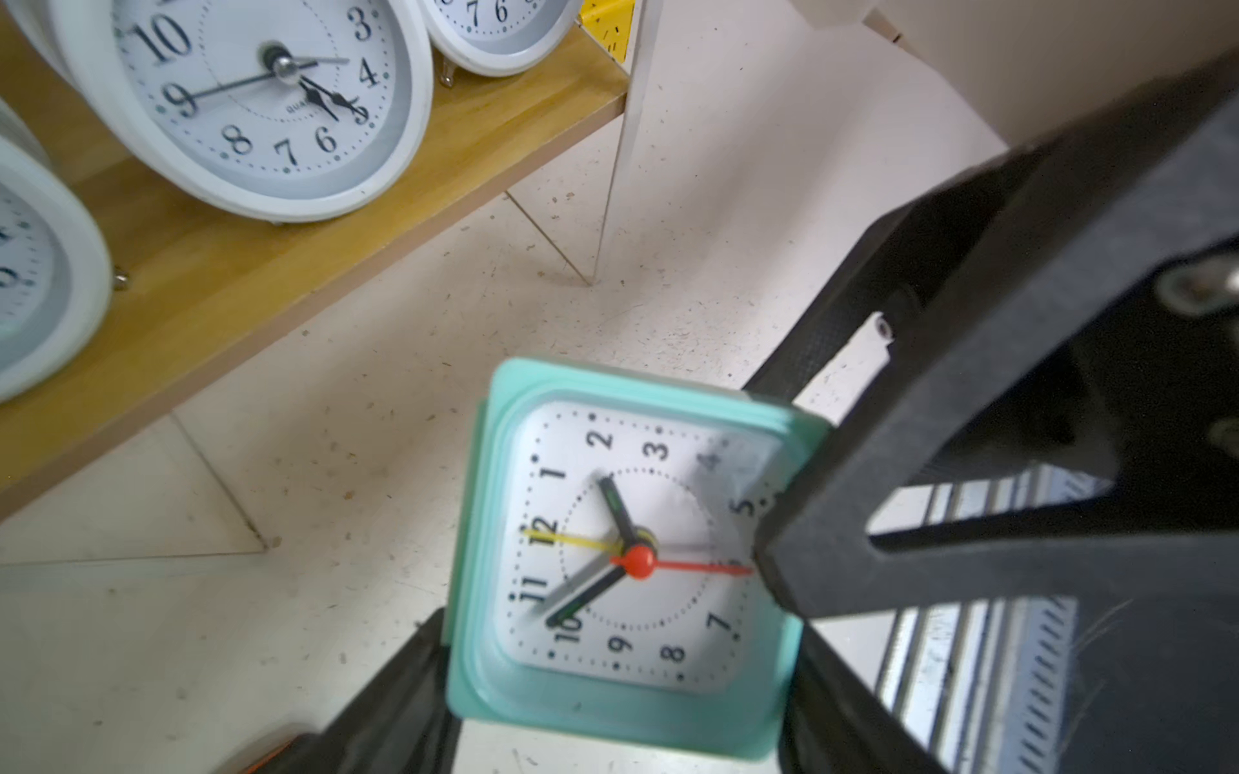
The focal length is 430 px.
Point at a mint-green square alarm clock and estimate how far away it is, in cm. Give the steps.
Position in the image: (600, 463)
Edge pixels: (606, 738), (659, 380)
Apparent size = √((659 - 606)² + (738 - 380)²) = 362 px
True size ≈ 5.4 cm
Distance from the camera = focal length · true size / apparent size = 430 · 5.4 / 362 = 6.4 cm
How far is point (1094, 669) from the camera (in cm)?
31.4
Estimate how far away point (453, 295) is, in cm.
32.3
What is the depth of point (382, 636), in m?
0.254
